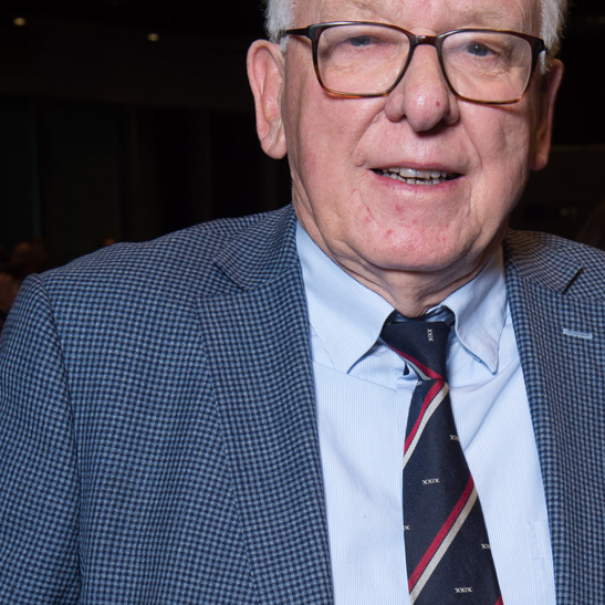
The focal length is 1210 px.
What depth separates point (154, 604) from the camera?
1124mm

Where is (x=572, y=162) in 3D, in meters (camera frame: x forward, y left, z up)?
(14.13, -3.17, 1.65)

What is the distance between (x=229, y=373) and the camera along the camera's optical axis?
121cm

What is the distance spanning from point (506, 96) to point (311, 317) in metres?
0.30

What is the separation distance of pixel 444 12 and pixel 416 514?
48cm

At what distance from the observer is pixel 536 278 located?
4.54ft

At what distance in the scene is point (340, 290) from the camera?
125 cm

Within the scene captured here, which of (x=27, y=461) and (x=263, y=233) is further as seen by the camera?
(x=263, y=233)

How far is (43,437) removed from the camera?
1.16m

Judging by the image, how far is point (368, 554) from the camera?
3.79 ft

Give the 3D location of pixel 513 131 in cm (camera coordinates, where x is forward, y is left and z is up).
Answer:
(121, -21, 17)

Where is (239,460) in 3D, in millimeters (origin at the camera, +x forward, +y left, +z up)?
(1161, 61, -152)

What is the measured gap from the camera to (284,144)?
4.40ft

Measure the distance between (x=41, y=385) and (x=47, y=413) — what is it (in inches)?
1.2

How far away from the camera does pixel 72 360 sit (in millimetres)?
1199

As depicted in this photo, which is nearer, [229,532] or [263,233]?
[229,532]

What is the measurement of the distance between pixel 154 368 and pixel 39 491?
0.16m

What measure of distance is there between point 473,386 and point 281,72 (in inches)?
15.5

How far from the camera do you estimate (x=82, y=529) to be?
3.80ft

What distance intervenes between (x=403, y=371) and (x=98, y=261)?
0.34 meters
